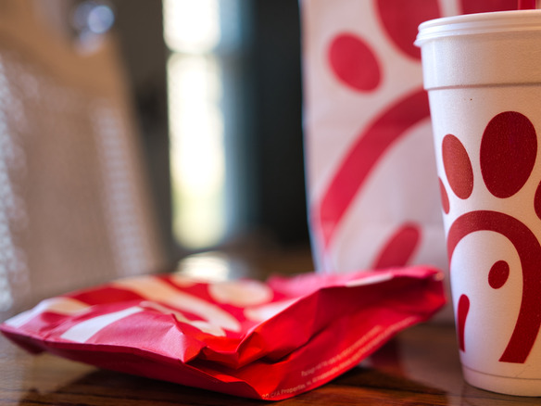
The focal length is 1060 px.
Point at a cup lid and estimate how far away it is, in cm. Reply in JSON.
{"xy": [529, 21], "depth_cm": 45.2}
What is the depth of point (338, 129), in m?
0.654
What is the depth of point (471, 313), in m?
0.487
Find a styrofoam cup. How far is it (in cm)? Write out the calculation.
Pixel: (533, 187)
Edge pixels: (530, 12), (533, 393)
Size in the image = √((533 − 530)² + (393 − 12)²) = 381 px
True size ≈ 16.7 cm
Distance from the camera = focal length × true size / size in the image = 1060 × 16.7 / 381 = 46.5 cm
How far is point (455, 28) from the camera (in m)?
0.466
